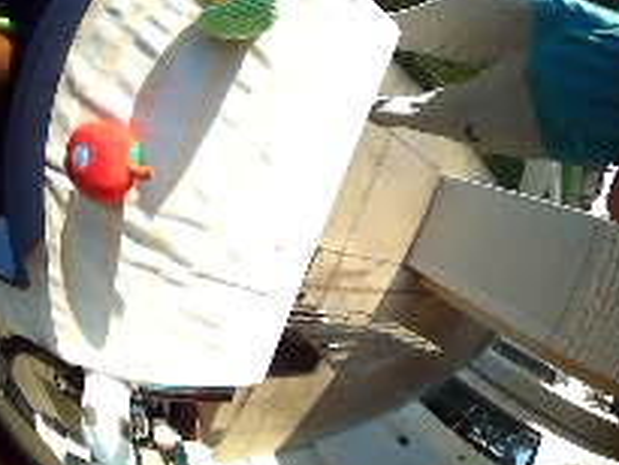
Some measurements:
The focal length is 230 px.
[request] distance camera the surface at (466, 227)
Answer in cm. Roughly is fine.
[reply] 135 cm
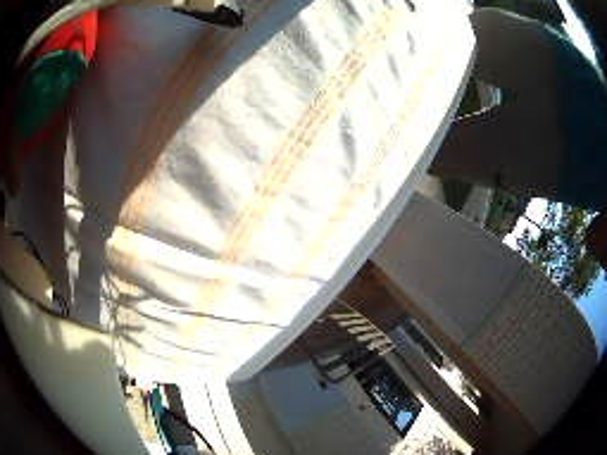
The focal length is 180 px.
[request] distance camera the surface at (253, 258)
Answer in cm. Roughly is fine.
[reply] 12 cm
